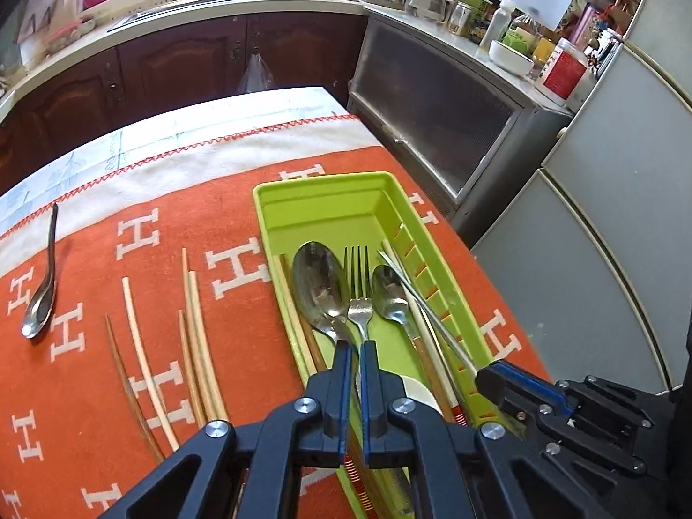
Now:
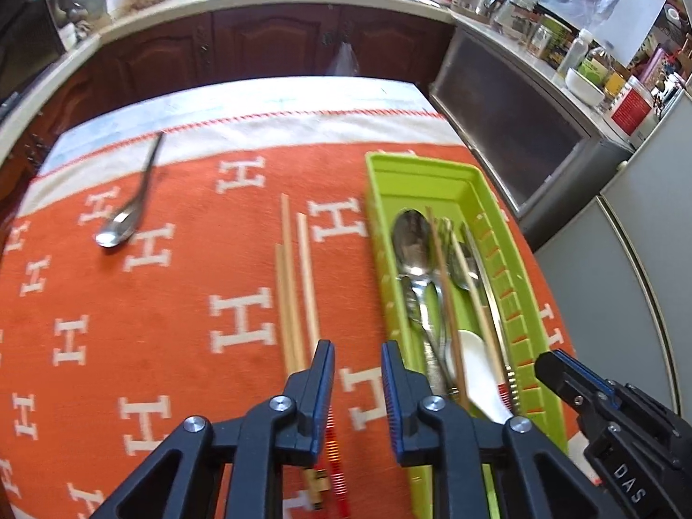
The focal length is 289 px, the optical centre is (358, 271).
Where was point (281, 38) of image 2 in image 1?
[189, 61]
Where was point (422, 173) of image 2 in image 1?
[325, 193]
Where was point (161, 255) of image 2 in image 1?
[78, 340]
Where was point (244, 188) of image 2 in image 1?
[141, 250]
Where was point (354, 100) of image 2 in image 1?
[254, 118]
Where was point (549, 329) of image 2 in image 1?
[503, 338]
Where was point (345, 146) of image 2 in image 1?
[242, 176]
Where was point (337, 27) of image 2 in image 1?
[245, 39]
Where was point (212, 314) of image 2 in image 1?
[132, 397]
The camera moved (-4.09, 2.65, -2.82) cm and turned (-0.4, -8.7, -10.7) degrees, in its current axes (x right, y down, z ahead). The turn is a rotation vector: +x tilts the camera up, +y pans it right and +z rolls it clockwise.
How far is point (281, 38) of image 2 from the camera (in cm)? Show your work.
Same point in image 1: (189, 61)
Lens distortion: too large to triangulate
Depth ~ 60.0 cm
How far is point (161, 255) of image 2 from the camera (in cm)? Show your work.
Same point in image 1: (78, 340)
Lens distortion: too large to triangulate
Depth ~ 20.2 cm
